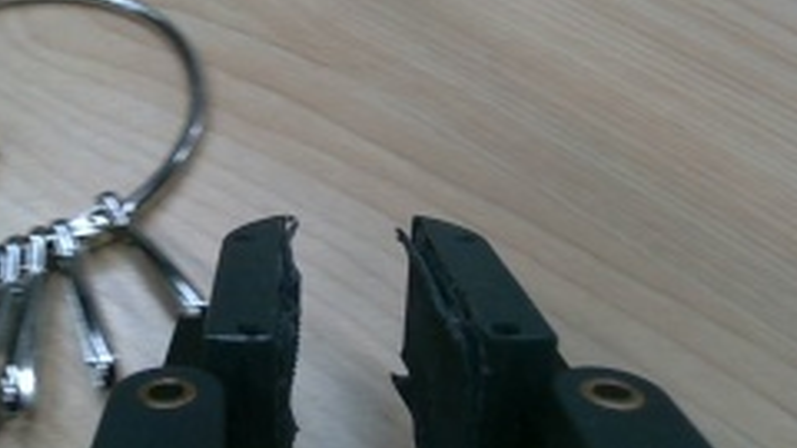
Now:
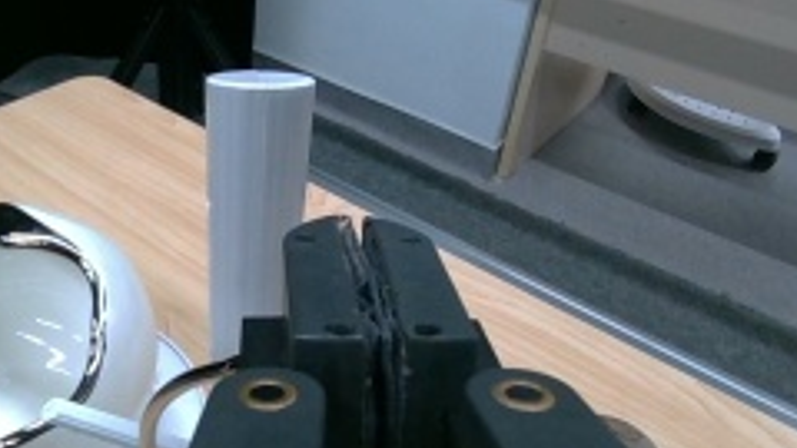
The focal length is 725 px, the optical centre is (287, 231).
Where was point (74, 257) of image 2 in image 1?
out of view
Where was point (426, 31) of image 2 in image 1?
out of view
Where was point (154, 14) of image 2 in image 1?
out of view
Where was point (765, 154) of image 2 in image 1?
out of view
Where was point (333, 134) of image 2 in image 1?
out of view
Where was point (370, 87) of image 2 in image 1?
out of view
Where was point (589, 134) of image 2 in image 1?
out of view
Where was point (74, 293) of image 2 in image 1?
out of view
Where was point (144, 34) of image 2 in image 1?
out of view
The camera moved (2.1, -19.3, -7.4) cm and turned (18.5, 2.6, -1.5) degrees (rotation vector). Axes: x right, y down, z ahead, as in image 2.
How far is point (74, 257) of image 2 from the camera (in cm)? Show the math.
Same point in image 1: out of view, so can't triangulate
Depth ≈ 30.2 cm
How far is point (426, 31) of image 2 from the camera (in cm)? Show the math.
Same point in image 1: out of view, so can't triangulate
Depth ≈ 159.0 cm
